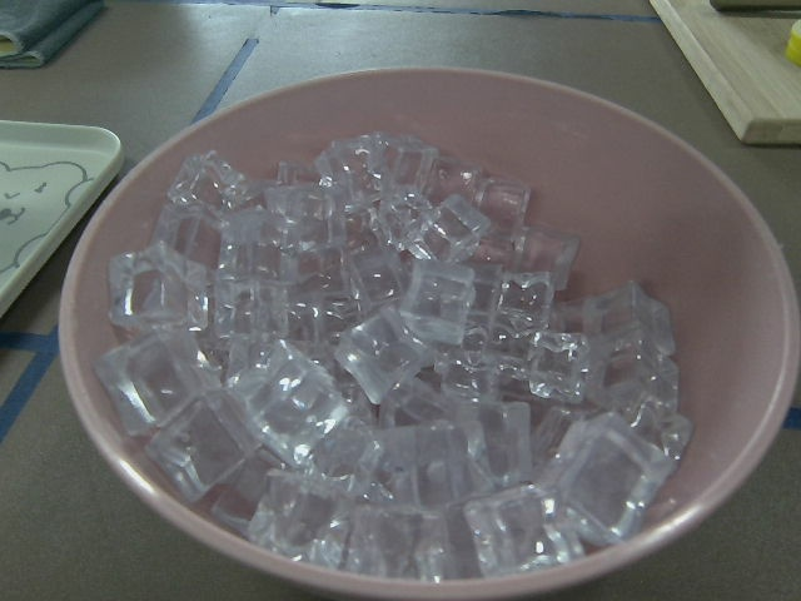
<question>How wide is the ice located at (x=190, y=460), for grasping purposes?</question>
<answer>1.0 in</answer>
